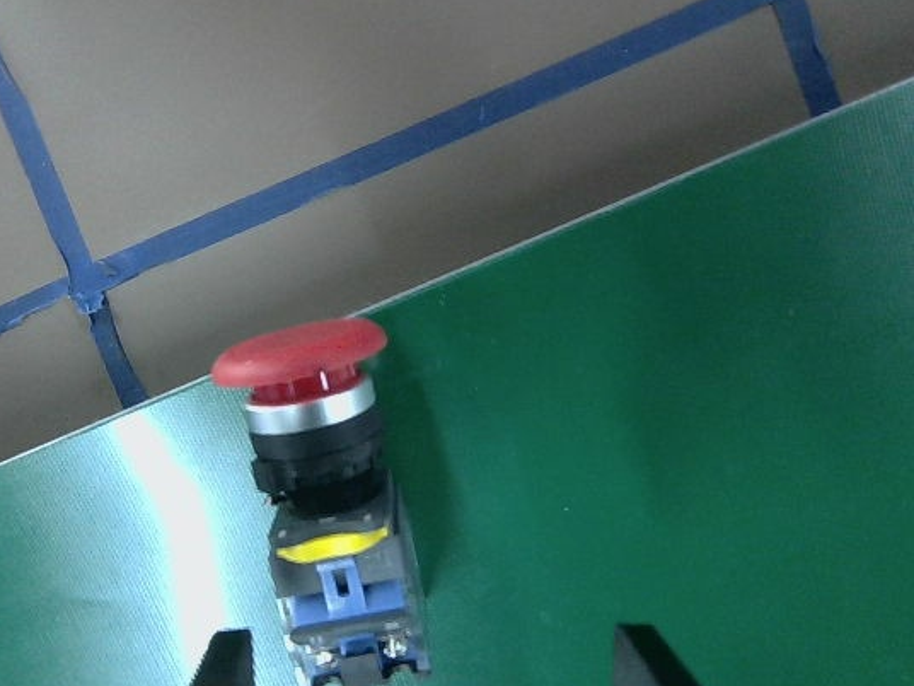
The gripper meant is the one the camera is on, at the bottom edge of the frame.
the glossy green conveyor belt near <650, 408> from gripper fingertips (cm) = 8.1
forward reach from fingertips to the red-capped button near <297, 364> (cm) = 1.7
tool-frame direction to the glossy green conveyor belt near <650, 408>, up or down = up
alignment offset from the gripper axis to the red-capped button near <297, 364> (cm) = left 2.8 and up 6.0
